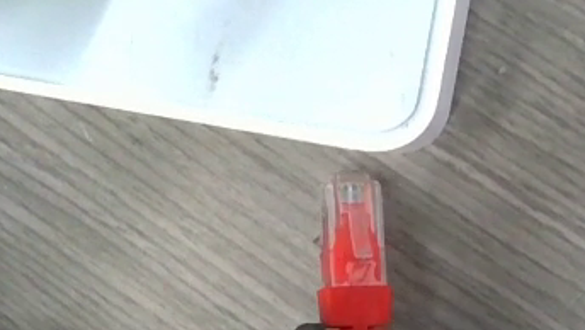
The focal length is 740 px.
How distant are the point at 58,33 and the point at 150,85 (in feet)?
0.071

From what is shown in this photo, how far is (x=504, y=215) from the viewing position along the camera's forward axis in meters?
0.145

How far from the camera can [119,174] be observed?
0.564 feet

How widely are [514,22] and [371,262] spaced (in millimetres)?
55

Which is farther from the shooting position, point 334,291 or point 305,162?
point 305,162

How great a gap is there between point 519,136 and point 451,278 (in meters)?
0.032

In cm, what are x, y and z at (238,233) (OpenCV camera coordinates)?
(-1.1, 1.5, 16.3)

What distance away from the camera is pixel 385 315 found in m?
0.137

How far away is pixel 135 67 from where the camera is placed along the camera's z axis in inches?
5.72

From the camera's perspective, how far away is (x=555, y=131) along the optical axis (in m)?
0.142

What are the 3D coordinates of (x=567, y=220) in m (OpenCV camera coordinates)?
(0.055, 0.011, 0.141)

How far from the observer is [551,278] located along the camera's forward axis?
0.142 m

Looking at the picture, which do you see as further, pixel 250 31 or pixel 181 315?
pixel 181 315

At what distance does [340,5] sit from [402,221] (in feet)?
0.150

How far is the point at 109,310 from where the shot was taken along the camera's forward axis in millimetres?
172

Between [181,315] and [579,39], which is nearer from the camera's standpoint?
[579,39]

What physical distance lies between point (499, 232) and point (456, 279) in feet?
0.043

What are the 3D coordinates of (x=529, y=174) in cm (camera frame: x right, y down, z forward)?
(4.7, 0.2, 14.4)

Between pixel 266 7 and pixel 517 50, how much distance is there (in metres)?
0.050

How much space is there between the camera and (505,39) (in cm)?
14.6

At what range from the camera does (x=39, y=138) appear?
178mm
